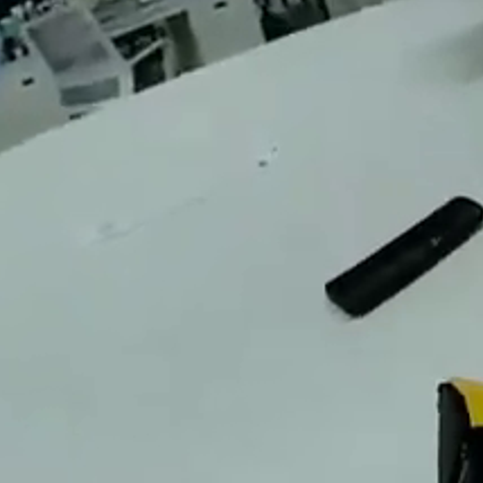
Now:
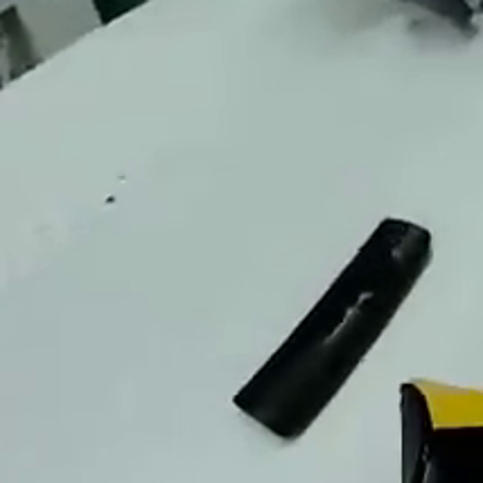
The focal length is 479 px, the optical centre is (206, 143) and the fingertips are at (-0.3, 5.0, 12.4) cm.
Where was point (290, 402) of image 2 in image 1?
[363, 297]
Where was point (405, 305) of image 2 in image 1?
[457, 252]
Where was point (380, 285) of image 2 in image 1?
[442, 235]
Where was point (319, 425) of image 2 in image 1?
[380, 312]
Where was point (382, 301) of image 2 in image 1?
[442, 245]
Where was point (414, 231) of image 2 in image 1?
[475, 208]
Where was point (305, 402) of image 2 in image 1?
[375, 296]
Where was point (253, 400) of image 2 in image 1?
[339, 289]
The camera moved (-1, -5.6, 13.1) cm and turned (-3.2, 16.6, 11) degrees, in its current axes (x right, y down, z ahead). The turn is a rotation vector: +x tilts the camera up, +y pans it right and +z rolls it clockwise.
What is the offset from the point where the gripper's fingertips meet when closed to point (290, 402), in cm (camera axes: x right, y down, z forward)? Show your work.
Same point in image 1: (363, 297)
Lens distortion: too large to triangulate
Depth ≈ 21.7 cm
Right of the camera ≈ 4.3 cm
Down from the camera ≈ 13.3 cm
Offset = (right, down, depth) − fingertips = (4.3, 13.3, 21.7) − (-0.3, 5.0, 12.4) = (4.6, 8.3, 9.3) cm
If I closed now, would that point be between the fingertips? no
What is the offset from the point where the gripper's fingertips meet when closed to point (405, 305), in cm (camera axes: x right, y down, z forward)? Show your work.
Same point in image 1: (457, 252)
Lens distortion: too large to triangulate
Depth ≈ 24.7 cm
Right of the camera ≈ 11.4 cm
Down from the camera ≈ 9.3 cm
Offset = (right, down, depth) − fingertips = (11.4, 9.3, 24.7) − (-0.3, 5.0, 12.4) = (11.7, 4.3, 12.3) cm
If I closed now, would that point be between the fingertips? no
